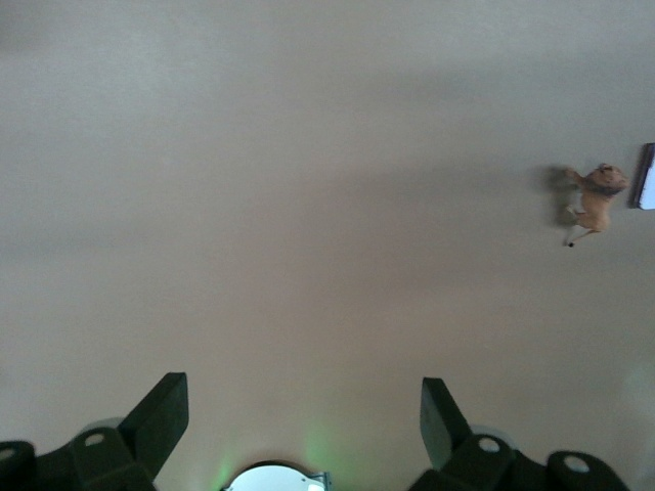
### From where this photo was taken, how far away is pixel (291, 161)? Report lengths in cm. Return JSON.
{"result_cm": 46.8}

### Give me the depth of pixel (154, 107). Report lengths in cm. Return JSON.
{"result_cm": 43.1}

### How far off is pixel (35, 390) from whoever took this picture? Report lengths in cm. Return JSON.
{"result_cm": 57.6}

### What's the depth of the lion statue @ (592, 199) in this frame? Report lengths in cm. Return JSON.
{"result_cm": 46.8}

